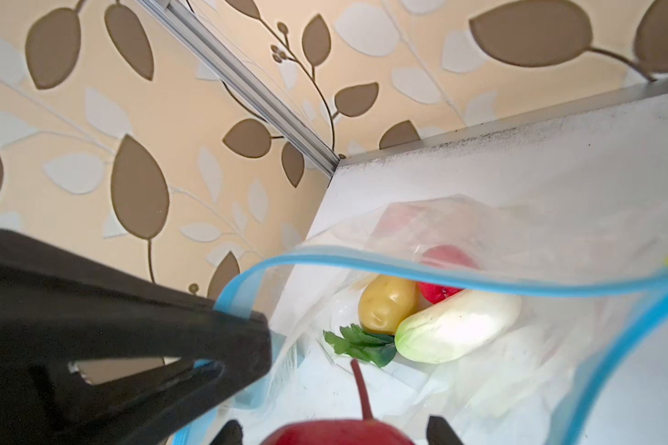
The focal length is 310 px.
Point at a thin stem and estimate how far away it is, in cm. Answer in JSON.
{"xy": [622, 59], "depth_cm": 30.5}
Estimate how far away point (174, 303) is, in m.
0.086
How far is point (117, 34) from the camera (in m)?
0.470
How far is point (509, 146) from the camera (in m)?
0.376
